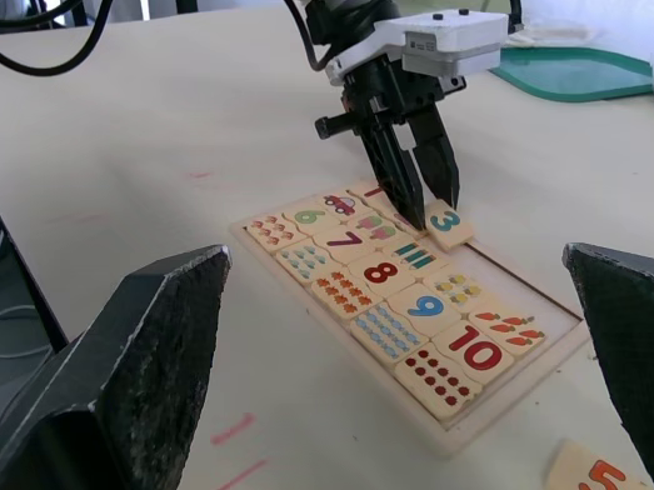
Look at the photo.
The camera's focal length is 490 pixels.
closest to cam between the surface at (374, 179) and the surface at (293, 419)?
the surface at (293, 419)
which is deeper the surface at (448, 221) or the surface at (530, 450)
the surface at (448, 221)
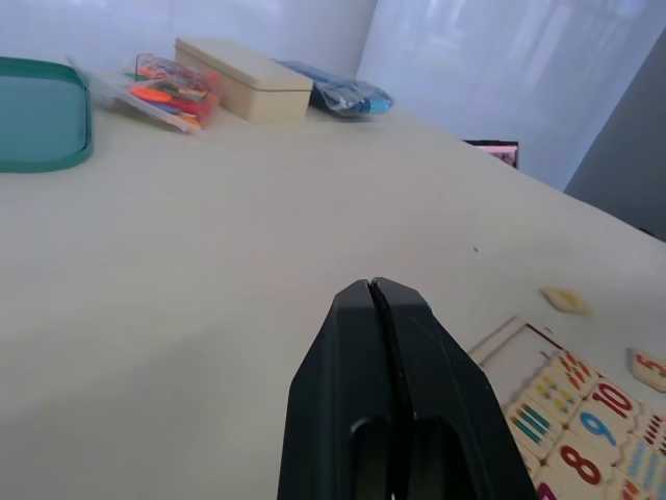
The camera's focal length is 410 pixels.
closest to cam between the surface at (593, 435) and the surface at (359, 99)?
the surface at (593, 435)
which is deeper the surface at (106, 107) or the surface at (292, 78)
the surface at (292, 78)
